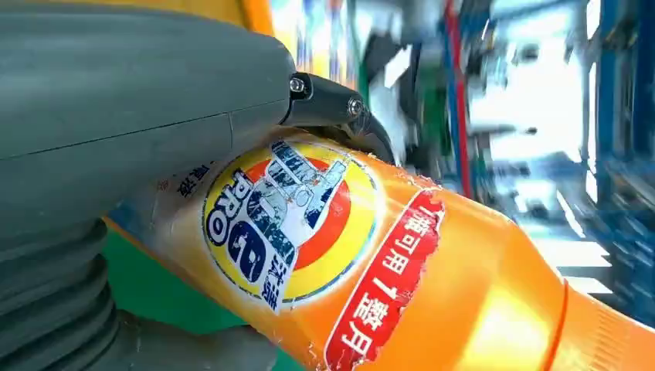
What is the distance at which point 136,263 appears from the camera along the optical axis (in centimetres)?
29.8
